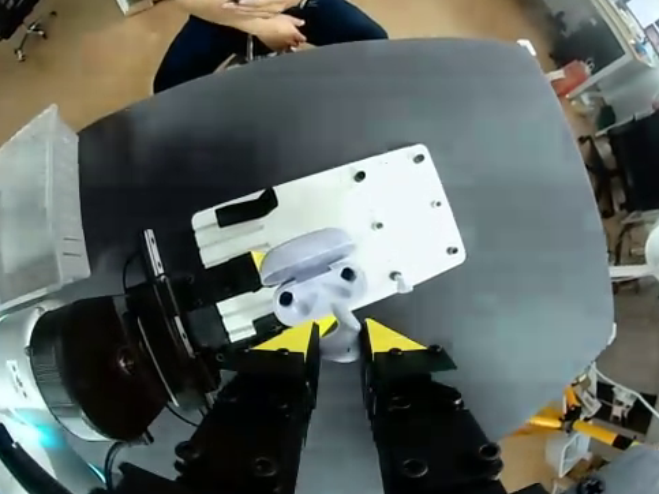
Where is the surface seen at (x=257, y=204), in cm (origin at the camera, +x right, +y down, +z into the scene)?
(-7.5, -4.3, 29.0)

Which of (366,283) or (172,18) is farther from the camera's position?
(172,18)

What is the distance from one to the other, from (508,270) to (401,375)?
1.158 feet

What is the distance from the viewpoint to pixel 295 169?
325 millimetres

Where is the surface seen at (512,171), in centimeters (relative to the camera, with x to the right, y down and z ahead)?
(27.3, -10.9, 35.9)

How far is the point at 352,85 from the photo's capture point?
0.338 m

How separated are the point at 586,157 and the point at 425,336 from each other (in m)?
1.935

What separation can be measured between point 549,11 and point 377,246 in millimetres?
3055

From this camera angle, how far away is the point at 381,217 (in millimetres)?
326

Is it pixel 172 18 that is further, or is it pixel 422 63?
pixel 172 18

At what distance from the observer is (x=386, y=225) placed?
0.327 meters

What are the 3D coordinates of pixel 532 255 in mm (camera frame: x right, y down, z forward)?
(303, 20, 356)

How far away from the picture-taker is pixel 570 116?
1.294 meters

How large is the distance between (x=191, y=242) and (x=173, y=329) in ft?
0.619

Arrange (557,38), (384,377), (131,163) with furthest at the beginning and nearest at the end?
1. (557,38)
2. (131,163)
3. (384,377)

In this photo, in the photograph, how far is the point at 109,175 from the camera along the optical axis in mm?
297

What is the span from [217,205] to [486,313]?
367 mm

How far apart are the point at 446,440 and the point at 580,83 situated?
2.161 metres

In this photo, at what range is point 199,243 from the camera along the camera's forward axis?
30.1 cm

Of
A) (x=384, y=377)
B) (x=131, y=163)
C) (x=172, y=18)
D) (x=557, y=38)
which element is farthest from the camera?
(x=557, y=38)

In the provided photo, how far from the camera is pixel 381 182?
329 millimetres

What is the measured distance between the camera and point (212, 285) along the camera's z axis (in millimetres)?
149

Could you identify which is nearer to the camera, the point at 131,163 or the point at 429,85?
the point at 131,163
